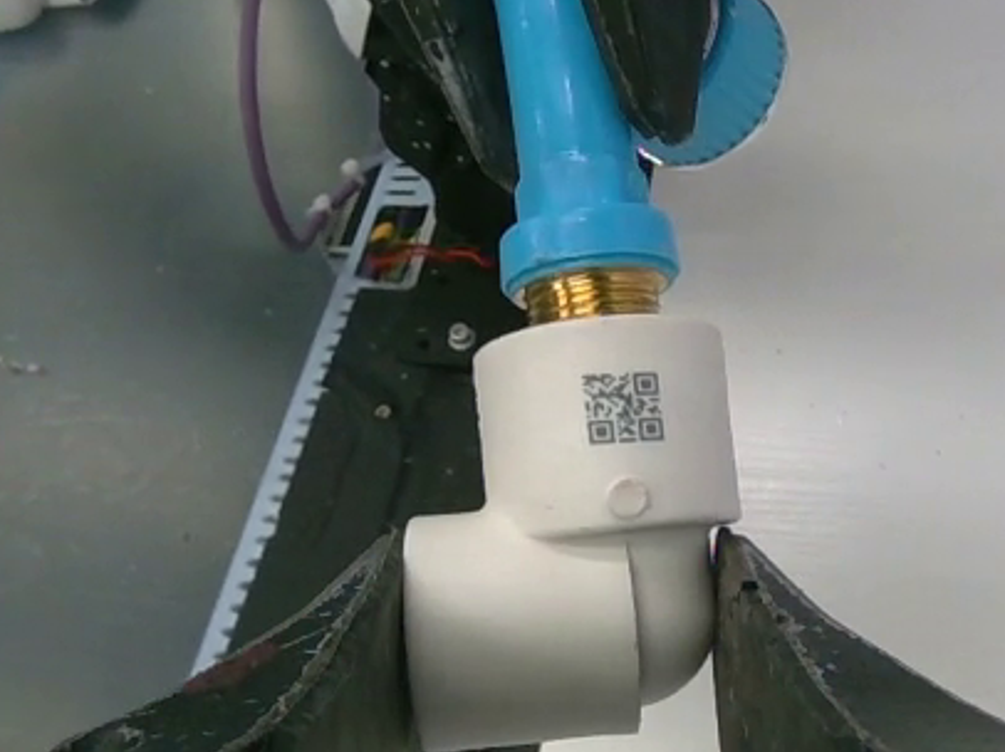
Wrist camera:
For my lab report, what is the width of the white elbow fitting @ x=563, y=599? No need to be exact. Write numbers in words.
two inches
